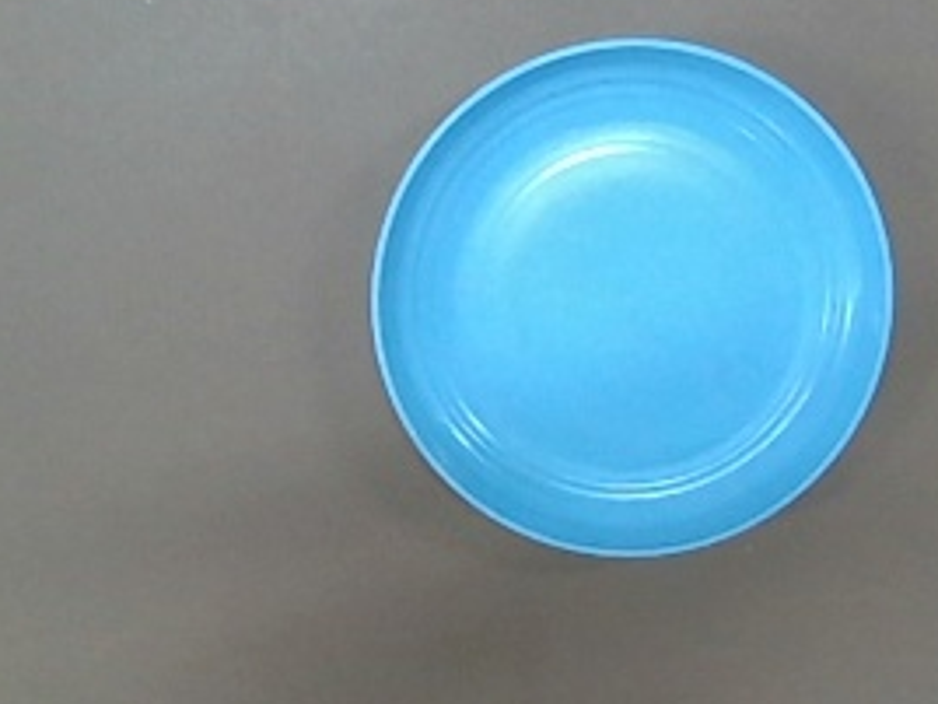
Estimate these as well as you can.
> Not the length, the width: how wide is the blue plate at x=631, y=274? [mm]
195 millimetres
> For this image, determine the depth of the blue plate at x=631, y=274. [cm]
53.0 centimetres
